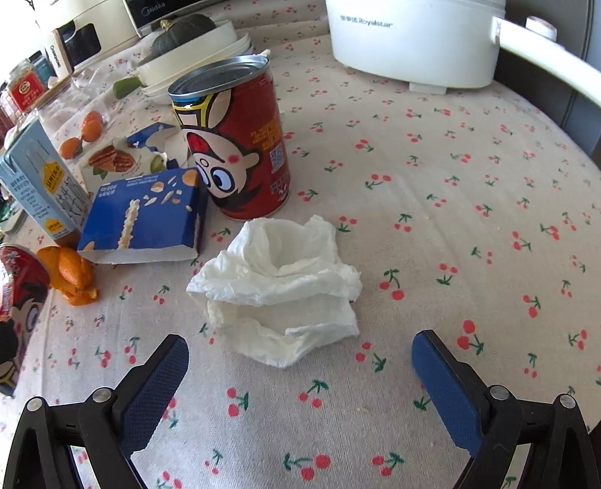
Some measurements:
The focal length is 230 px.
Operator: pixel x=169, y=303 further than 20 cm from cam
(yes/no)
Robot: no
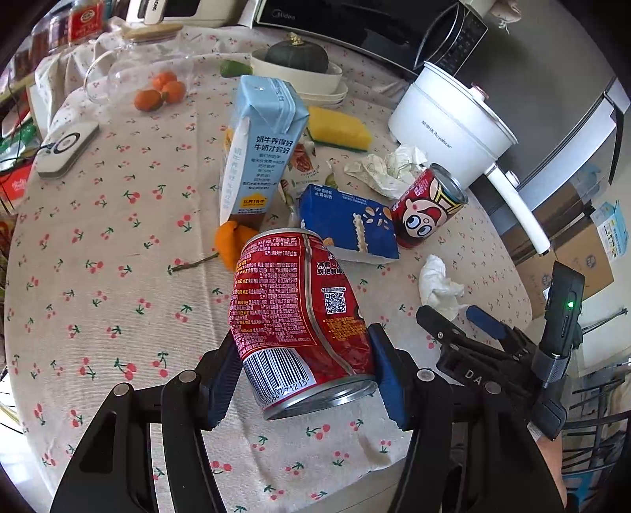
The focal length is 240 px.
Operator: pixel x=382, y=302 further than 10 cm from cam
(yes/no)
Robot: yes
